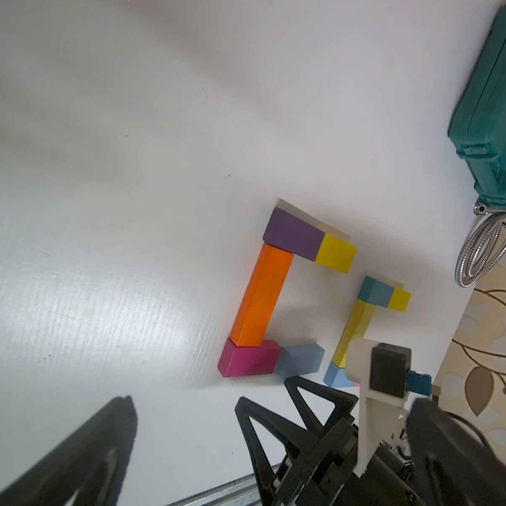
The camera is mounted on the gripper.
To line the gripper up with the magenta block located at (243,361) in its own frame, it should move 2.6 centimeters to the left and 11.3 centimeters down.
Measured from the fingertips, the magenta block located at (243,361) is 17.2 centimeters away.
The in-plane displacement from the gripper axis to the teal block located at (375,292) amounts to 13.5 centimeters to the right and 12.3 centimeters down.
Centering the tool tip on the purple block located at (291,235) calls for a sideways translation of 1.7 centimeters to the right.
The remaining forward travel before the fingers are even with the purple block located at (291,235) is 16.7 centimeters.
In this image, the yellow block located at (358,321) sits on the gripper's right.
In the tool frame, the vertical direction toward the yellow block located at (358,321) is down.
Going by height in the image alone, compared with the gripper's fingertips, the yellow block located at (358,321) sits higher.
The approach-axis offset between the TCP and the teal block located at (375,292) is 24.5 centimeters.
